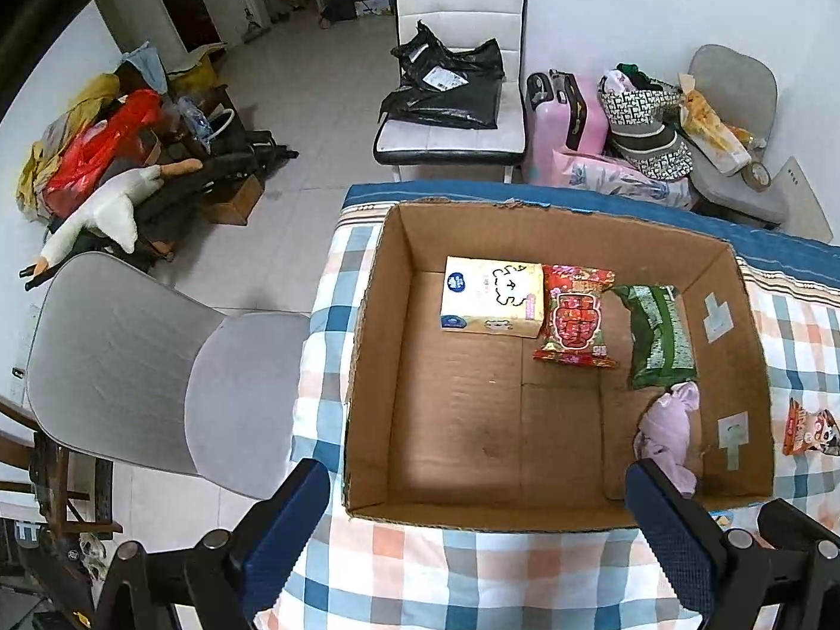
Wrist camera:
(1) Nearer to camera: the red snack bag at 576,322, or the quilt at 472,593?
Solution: quilt
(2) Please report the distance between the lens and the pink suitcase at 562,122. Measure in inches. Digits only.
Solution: 34.9
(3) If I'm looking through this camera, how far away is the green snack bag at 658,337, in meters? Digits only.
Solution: 0.316
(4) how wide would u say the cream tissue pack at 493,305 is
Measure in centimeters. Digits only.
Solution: 9.2
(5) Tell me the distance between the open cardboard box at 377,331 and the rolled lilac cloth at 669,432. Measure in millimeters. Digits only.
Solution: 267
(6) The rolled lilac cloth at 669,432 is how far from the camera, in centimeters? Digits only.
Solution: 29.0
